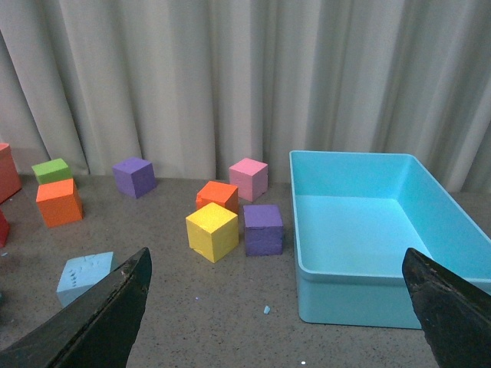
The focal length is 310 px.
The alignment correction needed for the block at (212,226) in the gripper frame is 0.06 m to the left and 0.21 m down.
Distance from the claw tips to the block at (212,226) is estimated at 0.37 m.
